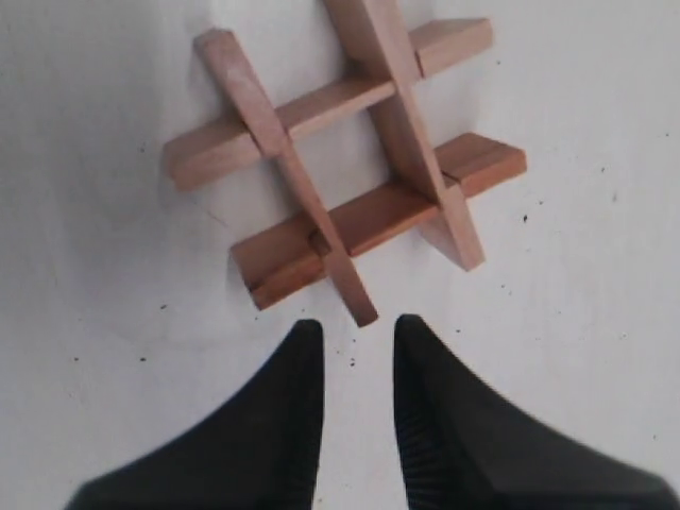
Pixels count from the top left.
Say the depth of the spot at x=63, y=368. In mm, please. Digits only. 136
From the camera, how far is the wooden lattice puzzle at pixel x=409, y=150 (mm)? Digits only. 131
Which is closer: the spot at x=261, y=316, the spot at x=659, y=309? spot at x=261, y=316
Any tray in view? No
